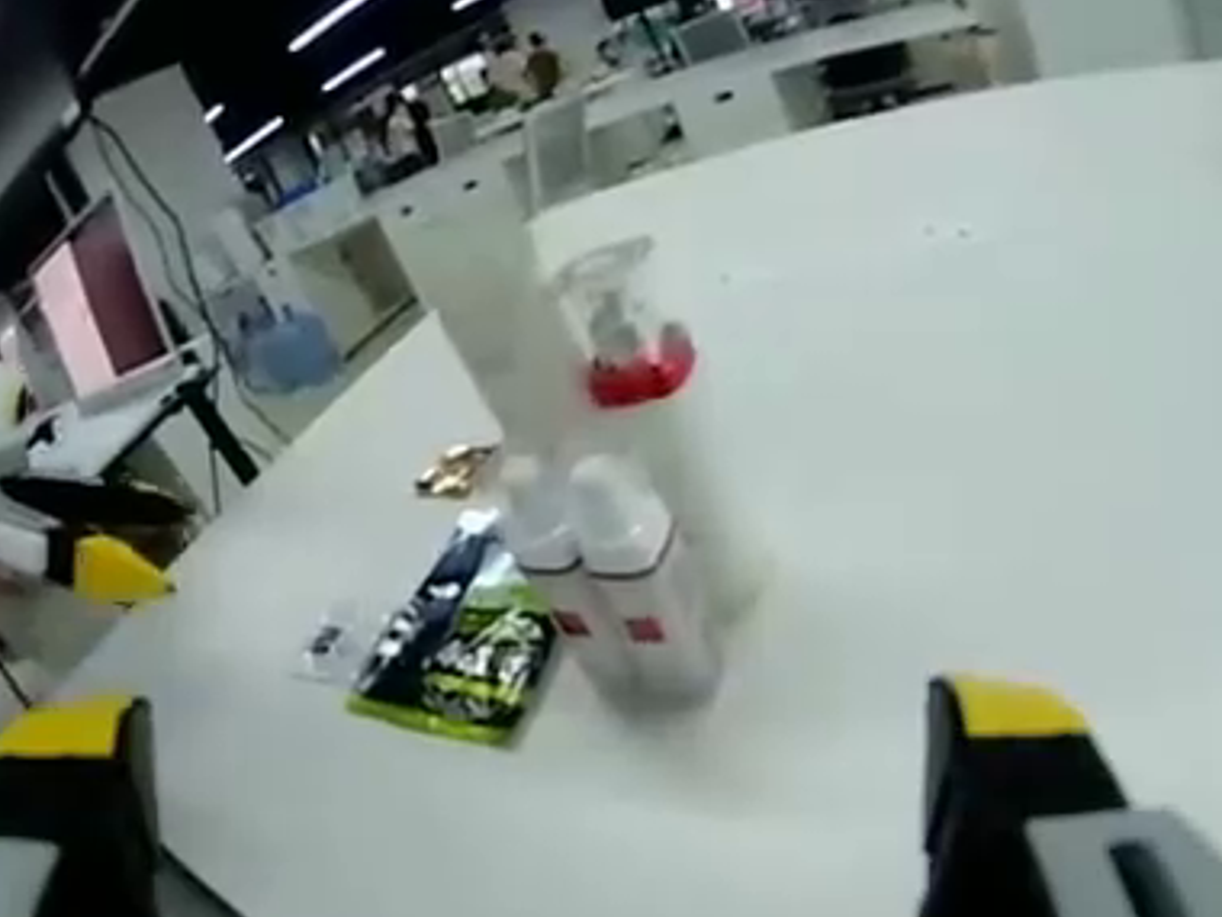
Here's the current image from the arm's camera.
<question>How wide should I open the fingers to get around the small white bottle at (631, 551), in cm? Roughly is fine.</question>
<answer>3 cm</answer>
